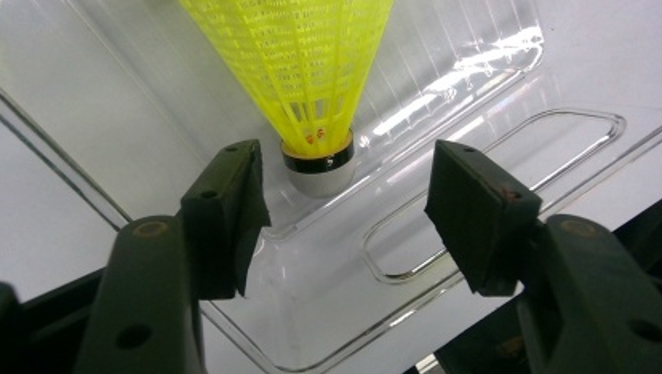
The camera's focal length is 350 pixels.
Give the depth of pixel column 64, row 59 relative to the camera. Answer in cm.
11.9 cm
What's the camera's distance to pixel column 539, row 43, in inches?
6.2 in
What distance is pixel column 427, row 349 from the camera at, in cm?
20.4 cm
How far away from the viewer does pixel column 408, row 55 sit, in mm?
146 mm
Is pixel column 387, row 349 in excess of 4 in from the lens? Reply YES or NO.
YES
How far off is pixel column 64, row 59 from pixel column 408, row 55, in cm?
12.8 cm
